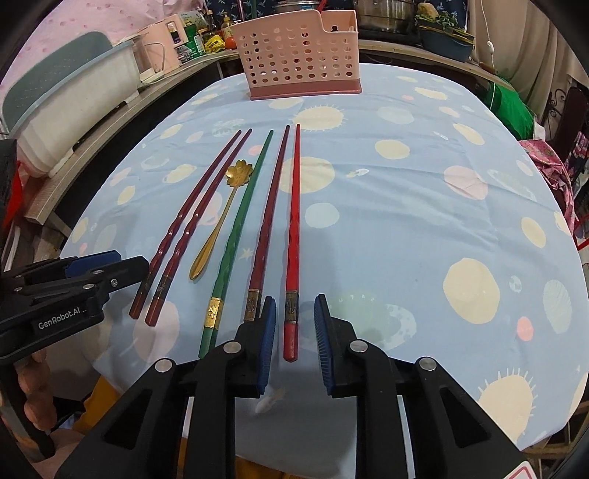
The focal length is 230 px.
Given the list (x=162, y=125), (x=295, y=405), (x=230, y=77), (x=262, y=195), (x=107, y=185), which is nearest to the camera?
(x=295, y=405)

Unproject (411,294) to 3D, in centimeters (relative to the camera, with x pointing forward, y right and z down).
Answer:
(12.2, 6.9, 2.8)

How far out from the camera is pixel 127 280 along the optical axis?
127 millimetres

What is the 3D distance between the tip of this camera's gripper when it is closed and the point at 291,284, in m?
0.017

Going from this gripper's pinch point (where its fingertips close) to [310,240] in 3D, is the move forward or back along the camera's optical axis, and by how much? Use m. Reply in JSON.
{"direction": "forward", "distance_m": 0.025}

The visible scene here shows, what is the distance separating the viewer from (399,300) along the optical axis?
122 mm

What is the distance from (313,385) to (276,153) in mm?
203

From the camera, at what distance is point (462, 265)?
124 millimetres

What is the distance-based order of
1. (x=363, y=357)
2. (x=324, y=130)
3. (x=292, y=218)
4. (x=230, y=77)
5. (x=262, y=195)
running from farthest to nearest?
1. (x=230, y=77)
2. (x=324, y=130)
3. (x=262, y=195)
4. (x=292, y=218)
5. (x=363, y=357)

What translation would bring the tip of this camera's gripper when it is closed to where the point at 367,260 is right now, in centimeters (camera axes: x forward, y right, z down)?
(1.0, 4.4, -2.9)

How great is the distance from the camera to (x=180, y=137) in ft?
0.959

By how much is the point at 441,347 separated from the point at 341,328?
0.069 metres

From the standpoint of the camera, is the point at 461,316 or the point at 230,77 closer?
the point at 461,316

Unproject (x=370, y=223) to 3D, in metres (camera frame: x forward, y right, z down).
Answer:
(0.154, 0.052, -0.017)

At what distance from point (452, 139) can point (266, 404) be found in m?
0.304

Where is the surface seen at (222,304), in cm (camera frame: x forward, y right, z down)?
(13.6, -4.6, 3.6)

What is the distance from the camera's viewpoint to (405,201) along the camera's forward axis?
160mm

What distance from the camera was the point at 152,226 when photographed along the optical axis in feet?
0.627

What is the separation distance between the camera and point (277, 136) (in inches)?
9.27

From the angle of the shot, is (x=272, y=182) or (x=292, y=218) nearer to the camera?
(x=292, y=218)

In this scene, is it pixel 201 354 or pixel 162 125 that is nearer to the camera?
pixel 201 354

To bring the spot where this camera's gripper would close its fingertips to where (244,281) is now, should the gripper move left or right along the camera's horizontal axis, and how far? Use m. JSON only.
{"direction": "left", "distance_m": 0.034}

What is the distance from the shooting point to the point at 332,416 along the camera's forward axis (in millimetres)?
93

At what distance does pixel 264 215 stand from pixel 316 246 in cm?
4.8

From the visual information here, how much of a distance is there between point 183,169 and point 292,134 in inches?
5.22

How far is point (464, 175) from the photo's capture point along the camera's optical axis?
165mm

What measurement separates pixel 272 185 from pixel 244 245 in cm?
6.0
